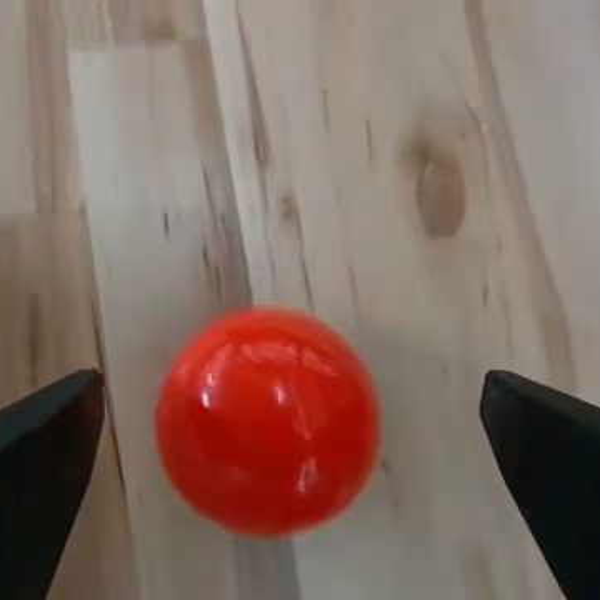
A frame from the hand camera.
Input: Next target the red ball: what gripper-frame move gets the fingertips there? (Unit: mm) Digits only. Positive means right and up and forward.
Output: [-7, -6, 7]
